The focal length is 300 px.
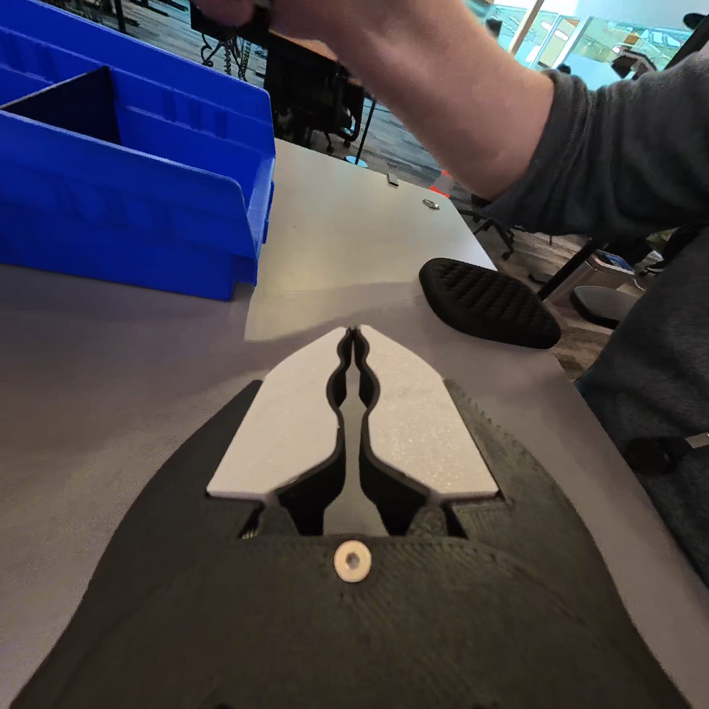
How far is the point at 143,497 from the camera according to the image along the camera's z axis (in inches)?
2.43

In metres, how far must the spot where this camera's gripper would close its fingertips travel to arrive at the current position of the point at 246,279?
0.121

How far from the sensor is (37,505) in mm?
132

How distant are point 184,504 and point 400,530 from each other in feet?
0.486

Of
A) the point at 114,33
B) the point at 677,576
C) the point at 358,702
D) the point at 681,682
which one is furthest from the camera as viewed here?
the point at 114,33

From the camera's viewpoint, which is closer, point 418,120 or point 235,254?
point 235,254

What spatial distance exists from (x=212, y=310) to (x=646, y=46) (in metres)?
6.876

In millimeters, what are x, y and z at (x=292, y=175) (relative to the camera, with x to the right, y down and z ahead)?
(-91, -262, 437)

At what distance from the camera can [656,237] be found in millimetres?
3582

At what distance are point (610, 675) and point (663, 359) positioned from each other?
33.7 centimetres

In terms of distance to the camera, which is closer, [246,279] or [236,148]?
[246,279]

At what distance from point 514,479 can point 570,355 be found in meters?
2.251

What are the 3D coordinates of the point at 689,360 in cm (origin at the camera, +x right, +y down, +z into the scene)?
(27.9, 0.5, 24.8)

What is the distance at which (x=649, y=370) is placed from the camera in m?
0.278

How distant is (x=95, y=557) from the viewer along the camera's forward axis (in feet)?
0.421

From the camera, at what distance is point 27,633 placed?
0.361 ft

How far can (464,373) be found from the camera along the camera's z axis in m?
0.285

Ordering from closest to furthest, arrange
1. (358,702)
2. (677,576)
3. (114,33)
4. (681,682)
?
(358,702) < (681,682) < (677,576) < (114,33)

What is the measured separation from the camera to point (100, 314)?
199 mm

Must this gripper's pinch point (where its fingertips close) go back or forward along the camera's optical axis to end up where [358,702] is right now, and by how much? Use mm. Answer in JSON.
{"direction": "back", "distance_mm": 106}

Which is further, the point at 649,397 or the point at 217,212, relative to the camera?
the point at 649,397

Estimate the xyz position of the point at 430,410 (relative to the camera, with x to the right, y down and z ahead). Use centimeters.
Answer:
(2.1, 1.6, 8.3)

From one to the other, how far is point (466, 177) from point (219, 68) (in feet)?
13.045

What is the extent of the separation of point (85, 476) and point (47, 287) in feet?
0.457

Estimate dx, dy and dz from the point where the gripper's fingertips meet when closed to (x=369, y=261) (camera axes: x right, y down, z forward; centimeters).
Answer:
(1.8, -10.0, 21.3)

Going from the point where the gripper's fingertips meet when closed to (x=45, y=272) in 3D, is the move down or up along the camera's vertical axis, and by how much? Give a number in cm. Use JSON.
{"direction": "up", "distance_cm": 4.6}

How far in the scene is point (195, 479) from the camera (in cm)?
6.5
